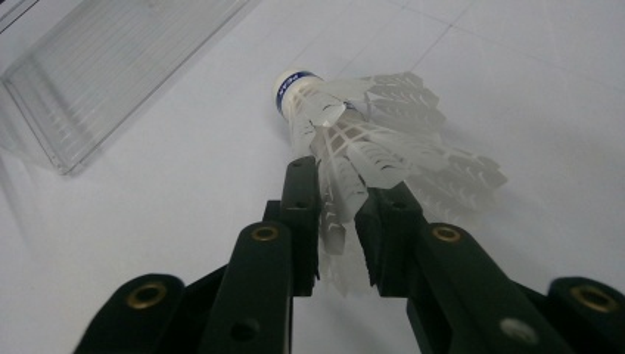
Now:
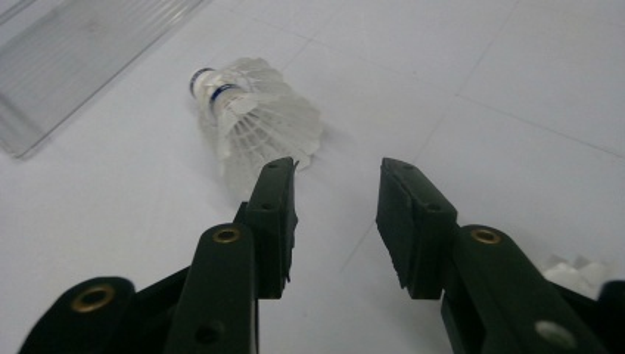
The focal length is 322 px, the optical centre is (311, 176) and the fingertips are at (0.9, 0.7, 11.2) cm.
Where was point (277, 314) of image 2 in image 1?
out of view
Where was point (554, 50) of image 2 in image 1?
out of view
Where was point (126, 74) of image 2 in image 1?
[190, 66]
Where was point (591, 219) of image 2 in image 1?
out of view
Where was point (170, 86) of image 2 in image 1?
[245, 86]
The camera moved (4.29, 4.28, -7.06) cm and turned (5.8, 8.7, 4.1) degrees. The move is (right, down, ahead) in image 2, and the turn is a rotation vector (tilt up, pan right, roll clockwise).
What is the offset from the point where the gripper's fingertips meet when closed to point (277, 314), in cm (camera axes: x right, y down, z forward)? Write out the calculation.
Same point in image 1: out of view, so can't triangulate
Depth ≈ 16.3 cm
Right of the camera = (x - centre x) × depth / focal length = (277 - 311) × 16.3 / 322 = -1.7 cm
Down from the camera = (y - centre y) × depth / focal length = (314 - 176) × 16.3 / 322 = 7.0 cm
From the fingertips = (right, down, depth) - fingertips = (-1.7, 7.0, 16.3) - (0.9, 0.7, 11.2) = (-2.6, 6.3, 5.1) cm
Between the fingers? no
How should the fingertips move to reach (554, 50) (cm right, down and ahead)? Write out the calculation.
Same point in image 1: out of view, so can't triangulate
Depth ≈ 21.4 cm
Right of the camera ≈ 16.4 cm
Down from the camera ≈ -8.5 cm
From the fingertips = (right, down, depth) - fingertips = (16.4, -8.5, 21.4) - (0.9, 0.7, 11.2) = (15.5, -9.2, 10.2) cm
Between the fingers? no
